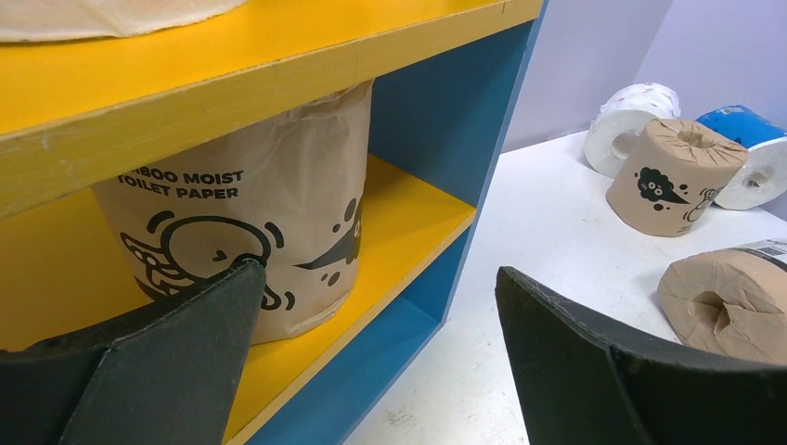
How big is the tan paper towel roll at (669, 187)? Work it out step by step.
Physical size ~ 14.0 cm
Edge pixels: (644, 232), (704, 127)
Size in pixels = sqrt((704 - 644)**2 + (232 - 127)**2) = 121 px
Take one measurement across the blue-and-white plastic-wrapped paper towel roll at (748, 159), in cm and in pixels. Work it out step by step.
Physical size ~ 14.2 cm
Edge pixels: (737, 105), (759, 205)
Size in pixels = sqrt((759 - 737)**2 + (205 - 105)**2) = 102 px
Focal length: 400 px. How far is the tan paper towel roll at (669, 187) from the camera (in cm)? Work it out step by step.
Depth = focal length * physical size / size in pixels = 400 * 14.0 / 121 = 46.3 cm
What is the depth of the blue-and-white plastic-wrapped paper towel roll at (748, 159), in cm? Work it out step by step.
Depth = focal length * physical size / size in pixels = 400 * 14.2 / 102 = 55.7 cm
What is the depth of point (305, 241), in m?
0.147
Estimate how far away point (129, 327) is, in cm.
8.5
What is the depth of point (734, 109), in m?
0.548
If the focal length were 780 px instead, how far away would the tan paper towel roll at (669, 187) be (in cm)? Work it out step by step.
Depth = focal length * physical size / size in pixels = 780 * 14.0 / 121 = 90.2 cm
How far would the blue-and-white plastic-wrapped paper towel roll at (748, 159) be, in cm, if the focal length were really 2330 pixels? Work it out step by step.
Depth = focal length * physical size / size in pixels = 2330 * 14.2 / 102 = 324.4 cm
